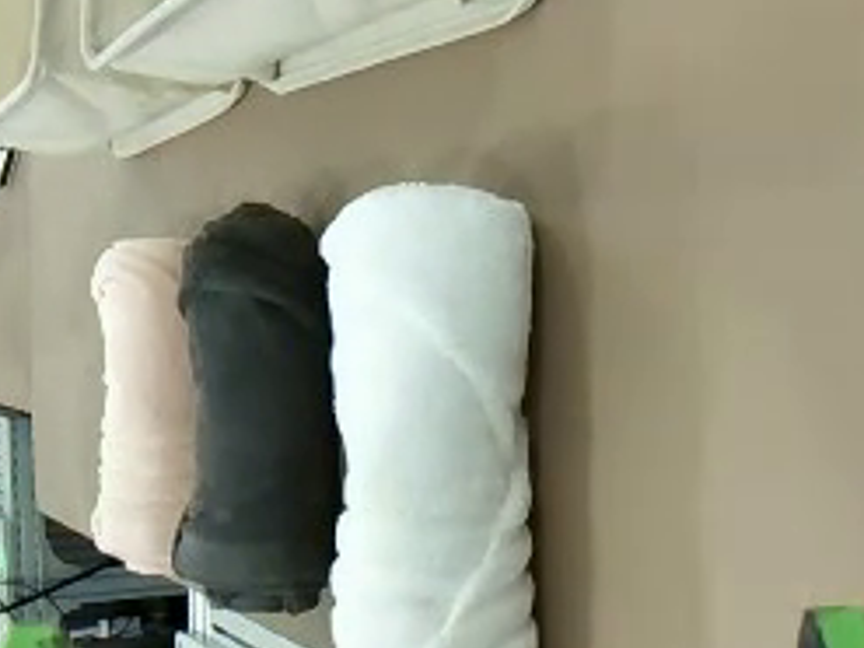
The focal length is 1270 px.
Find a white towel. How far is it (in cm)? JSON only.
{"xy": [435, 635], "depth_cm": 46.6}
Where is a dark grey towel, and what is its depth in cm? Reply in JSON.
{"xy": [257, 541], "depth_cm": 62.7}
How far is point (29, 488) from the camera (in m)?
2.115
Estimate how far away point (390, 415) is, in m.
0.479
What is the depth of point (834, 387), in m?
0.386
